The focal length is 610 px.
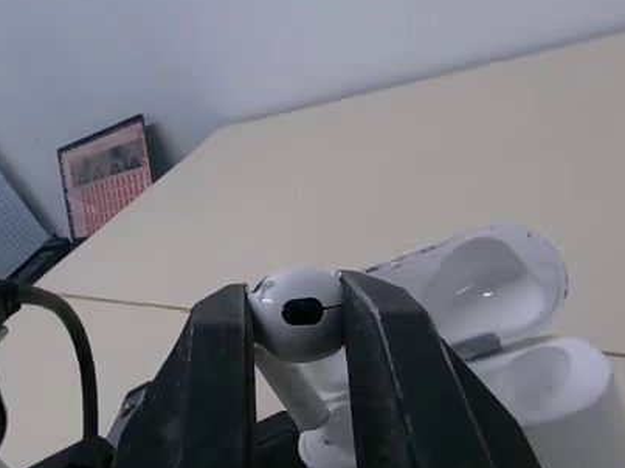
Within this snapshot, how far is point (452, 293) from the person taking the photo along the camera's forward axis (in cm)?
11.1

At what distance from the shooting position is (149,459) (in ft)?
0.202

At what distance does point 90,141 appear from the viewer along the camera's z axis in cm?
106.6

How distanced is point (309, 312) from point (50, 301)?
0.387ft

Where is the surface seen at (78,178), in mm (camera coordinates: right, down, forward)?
(-439, -103, 1096)

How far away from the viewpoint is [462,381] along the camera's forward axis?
0.075 metres

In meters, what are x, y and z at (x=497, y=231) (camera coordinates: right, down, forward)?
(0.031, 0.000, 0.108)

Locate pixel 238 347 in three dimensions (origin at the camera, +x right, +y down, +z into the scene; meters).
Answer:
(-0.009, 0.014, 0.076)

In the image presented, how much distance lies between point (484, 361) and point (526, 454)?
43mm

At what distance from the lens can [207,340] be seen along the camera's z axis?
0.077 metres

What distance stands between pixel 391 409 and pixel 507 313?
46mm

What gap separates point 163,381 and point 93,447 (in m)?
0.080

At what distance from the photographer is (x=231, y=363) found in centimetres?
7.3

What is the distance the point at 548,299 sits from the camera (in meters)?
0.107

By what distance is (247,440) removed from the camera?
63mm

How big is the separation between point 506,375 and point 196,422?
60 mm

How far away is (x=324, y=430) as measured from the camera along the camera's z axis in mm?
111
